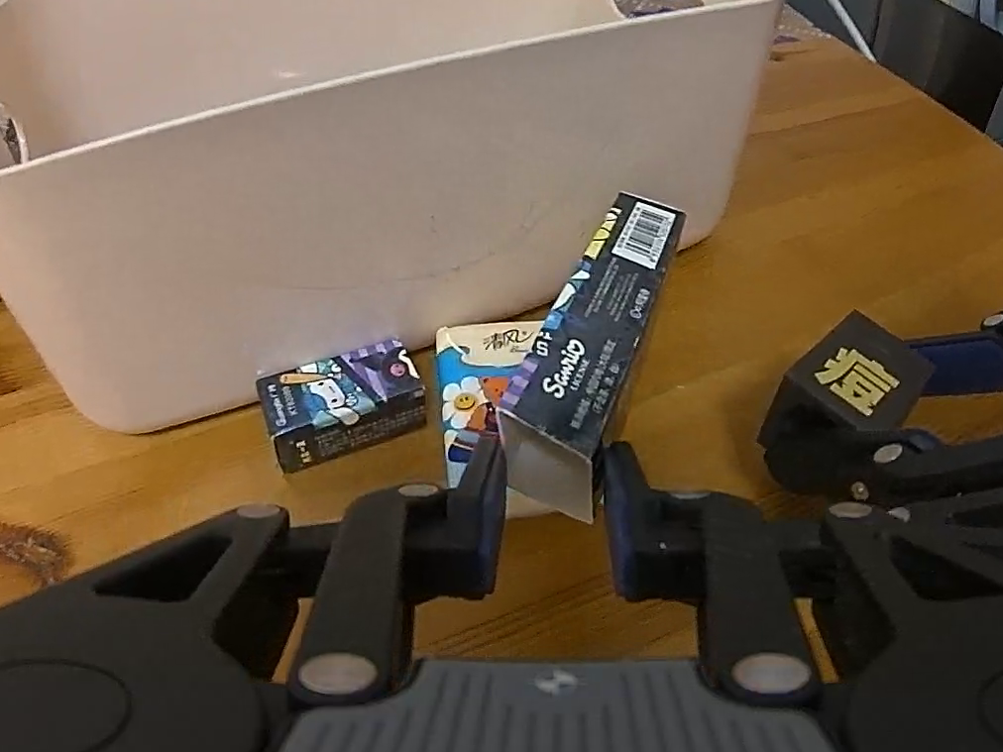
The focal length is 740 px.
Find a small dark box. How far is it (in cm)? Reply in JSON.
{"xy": [342, 402], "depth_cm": 21.7}
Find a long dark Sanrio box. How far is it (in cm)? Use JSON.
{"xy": [595, 329], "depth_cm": 16.6}
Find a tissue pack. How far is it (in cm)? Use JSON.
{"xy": [477, 399], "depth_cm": 22.0}
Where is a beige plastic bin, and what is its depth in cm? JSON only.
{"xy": [356, 150], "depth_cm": 18.1}
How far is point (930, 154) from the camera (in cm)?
39.9
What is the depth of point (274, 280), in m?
0.197
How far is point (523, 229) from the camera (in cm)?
23.6
